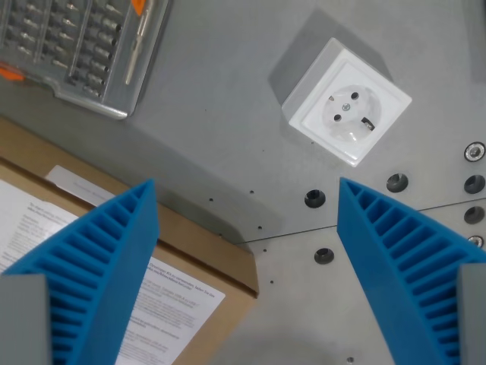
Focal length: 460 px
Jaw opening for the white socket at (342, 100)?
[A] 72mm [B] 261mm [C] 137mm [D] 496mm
A
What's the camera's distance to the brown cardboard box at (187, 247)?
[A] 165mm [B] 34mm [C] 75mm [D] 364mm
D
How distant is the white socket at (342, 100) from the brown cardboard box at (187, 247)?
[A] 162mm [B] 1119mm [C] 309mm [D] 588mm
A
